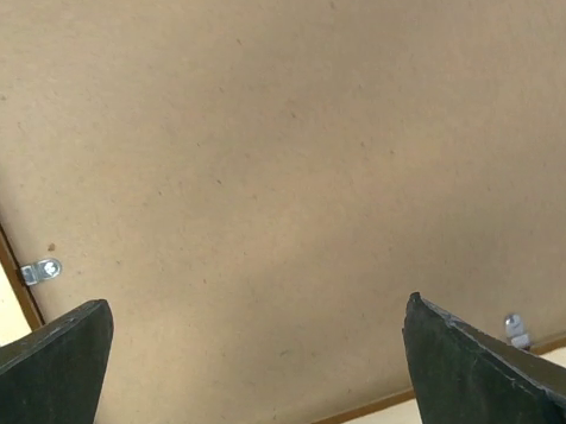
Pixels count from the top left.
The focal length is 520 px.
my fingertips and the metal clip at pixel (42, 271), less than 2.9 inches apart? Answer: no
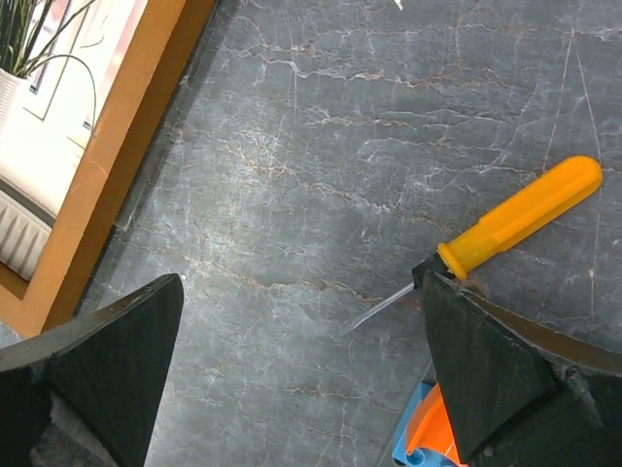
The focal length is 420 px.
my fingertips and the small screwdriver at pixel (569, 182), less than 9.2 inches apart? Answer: yes
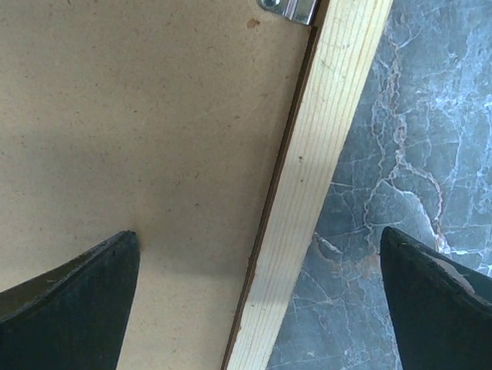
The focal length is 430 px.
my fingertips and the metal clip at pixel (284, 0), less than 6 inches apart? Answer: yes
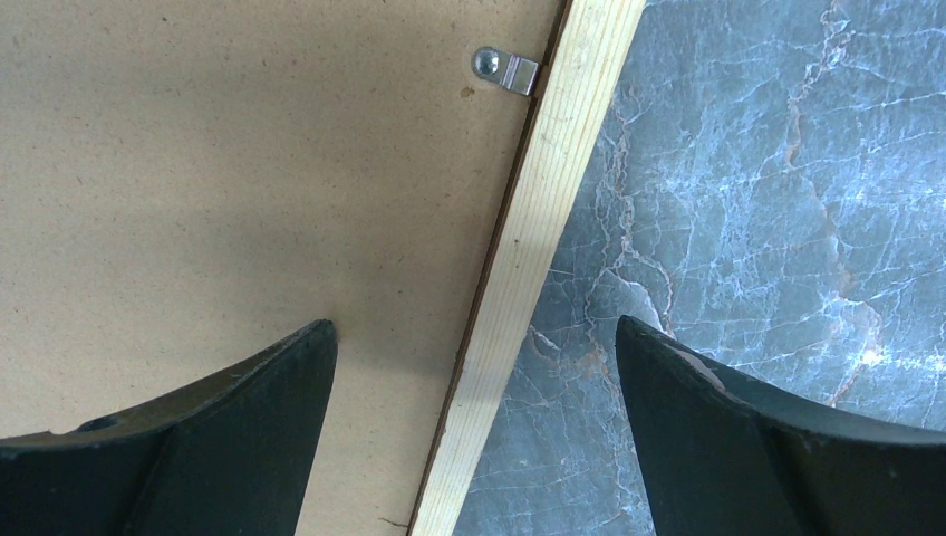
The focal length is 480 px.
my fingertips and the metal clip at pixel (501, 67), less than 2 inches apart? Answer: no
